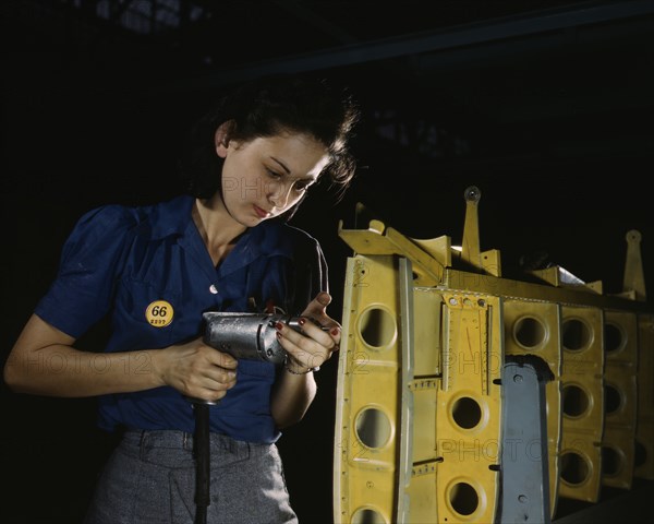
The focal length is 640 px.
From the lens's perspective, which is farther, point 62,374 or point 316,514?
point 316,514

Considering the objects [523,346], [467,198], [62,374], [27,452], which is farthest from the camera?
[27,452]

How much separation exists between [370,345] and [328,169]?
537 mm

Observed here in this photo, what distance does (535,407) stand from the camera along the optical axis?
1.97m

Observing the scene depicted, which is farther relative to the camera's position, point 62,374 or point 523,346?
point 523,346

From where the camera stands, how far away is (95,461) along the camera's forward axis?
4852mm

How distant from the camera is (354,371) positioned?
6.14ft

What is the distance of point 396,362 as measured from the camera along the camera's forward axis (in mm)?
1858

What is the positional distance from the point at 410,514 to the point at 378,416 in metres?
0.33

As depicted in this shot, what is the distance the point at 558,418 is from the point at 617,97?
2.35 metres

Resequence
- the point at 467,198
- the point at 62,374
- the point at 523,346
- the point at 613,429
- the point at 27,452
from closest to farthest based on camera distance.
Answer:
the point at 62,374 < the point at 467,198 < the point at 523,346 < the point at 613,429 < the point at 27,452

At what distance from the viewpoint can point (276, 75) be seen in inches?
62.2

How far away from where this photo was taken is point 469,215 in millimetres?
2193

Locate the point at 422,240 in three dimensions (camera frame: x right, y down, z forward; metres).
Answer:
(0.30, -0.07, 2.00)

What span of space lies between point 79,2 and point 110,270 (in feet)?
9.03

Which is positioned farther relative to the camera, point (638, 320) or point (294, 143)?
point (638, 320)

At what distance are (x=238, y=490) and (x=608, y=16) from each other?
8.01 ft

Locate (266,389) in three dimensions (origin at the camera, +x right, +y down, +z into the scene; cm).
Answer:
(-14, 30, 153)

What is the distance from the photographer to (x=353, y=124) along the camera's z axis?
1760 mm

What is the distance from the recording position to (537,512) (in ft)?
6.30

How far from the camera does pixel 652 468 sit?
3562 mm

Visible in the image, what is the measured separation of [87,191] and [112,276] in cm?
266

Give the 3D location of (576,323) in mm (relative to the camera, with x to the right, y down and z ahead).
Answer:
(1307, 323, 3375)
